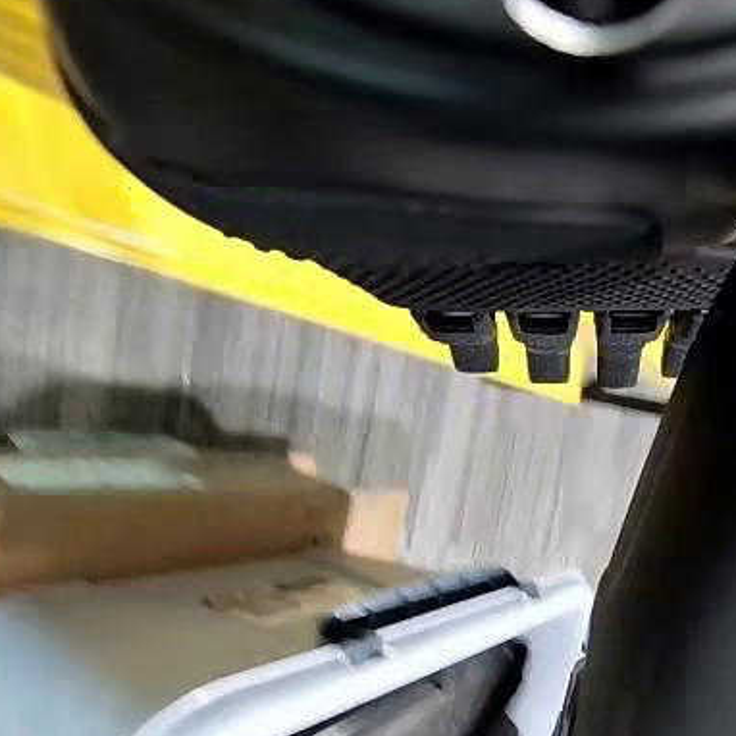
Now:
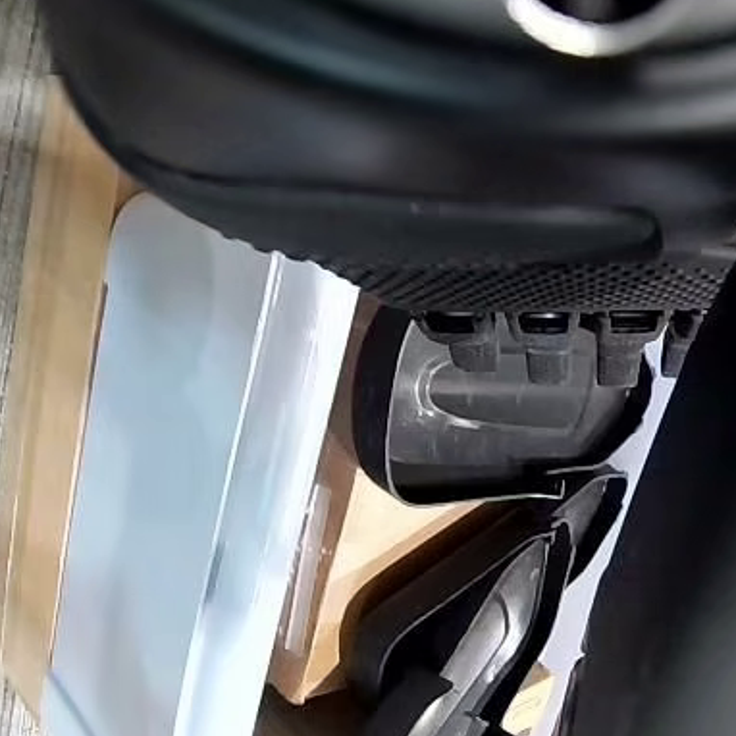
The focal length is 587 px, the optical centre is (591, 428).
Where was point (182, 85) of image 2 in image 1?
on the gripper
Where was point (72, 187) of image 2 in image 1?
out of view
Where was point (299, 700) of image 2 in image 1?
out of view
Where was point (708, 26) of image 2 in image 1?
on the gripper
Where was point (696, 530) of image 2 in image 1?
on the gripper
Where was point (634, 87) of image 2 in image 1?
on the gripper
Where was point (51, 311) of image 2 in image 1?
out of view
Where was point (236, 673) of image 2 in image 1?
out of view
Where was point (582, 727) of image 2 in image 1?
on the gripper
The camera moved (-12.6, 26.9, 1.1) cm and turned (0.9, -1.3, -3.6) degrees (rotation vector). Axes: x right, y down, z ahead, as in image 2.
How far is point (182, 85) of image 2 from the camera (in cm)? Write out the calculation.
Match in image 1: it moves with the camera, so can't triangulate
Estimated depth ≈ 5.1 cm
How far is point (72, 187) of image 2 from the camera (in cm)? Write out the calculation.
Match in image 1: out of view, so can't triangulate
Estimated depth ≈ 49.5 cm
